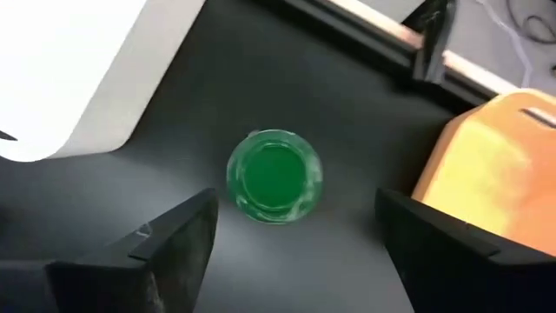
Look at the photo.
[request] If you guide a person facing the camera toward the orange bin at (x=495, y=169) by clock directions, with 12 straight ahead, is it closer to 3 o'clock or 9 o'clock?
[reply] 9 o'clock
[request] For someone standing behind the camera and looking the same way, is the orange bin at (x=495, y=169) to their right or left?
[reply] right
